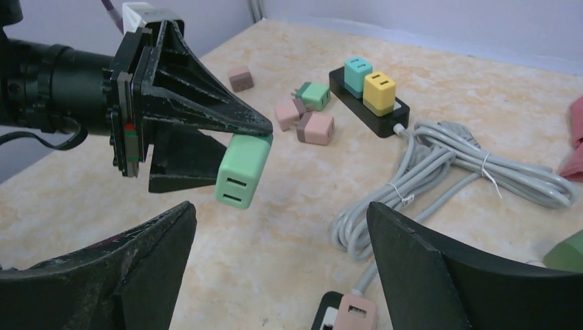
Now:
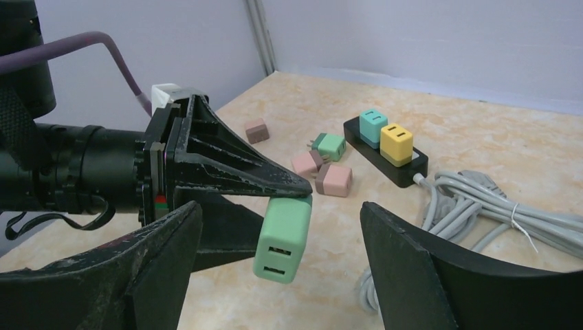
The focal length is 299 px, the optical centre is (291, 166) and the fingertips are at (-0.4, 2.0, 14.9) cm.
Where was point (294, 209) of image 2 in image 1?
[253, 146]
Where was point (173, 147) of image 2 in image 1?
[140, 79]
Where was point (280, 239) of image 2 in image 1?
[237, 172]
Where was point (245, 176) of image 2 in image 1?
[210, 112]
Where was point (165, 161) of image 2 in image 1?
[132, 93]
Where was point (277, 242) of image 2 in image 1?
[235, 174]
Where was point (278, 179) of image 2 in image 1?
[241, 117]
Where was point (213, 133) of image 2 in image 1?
[184, 64]
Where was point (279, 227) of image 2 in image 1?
[237, 162]
